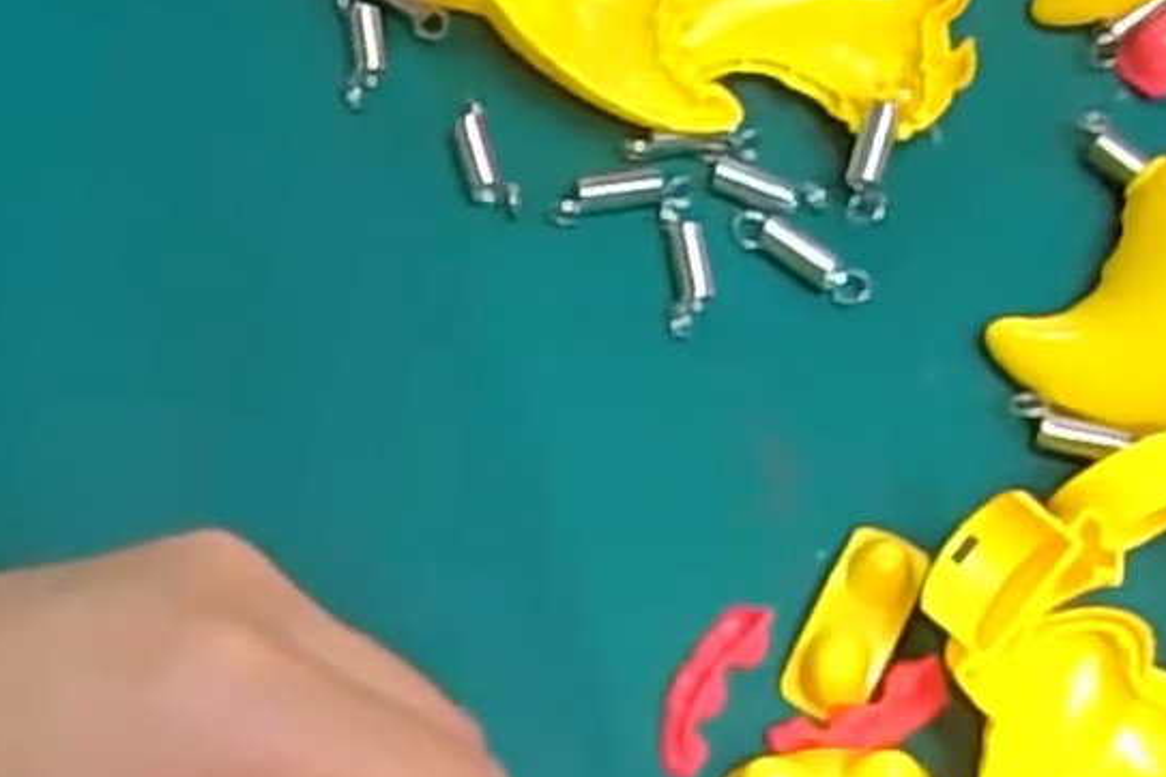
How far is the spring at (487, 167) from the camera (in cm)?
30.9
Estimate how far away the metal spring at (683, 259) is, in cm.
29.9
